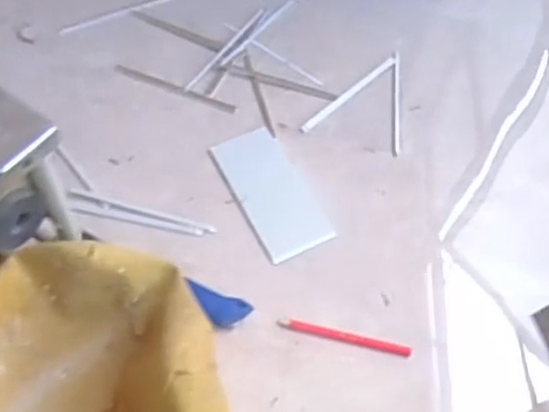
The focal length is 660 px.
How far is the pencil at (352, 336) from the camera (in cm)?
75.9
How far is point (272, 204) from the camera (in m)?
0.838
